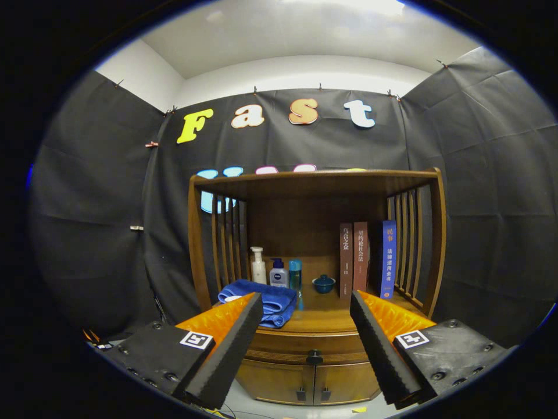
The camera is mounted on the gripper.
Q: Compute the depth of the wooden cabinet at (314, 256) in camera coordinates.
A: 656mm
Q: does the folded blue towel at (268, 302) sit closer to the lens than the spot at (245, 151) does
Reply YES or NO.
A: YES
Q: Compare the depth of the small white bottle at (278, 273) and the countertop at (326, 319). Which is farther?
A: The small white bottle
Q: Tell me how far into the scene the small teal lidded pot at (324, 284) sits, measured from the camera.
A: 531mm
Q: Tell me the distance between the camera and the spot at (387, 185).
A: 414mm
Q: How far is the spot at (172, 280) from me, looking through this camera?
A: 1080mm
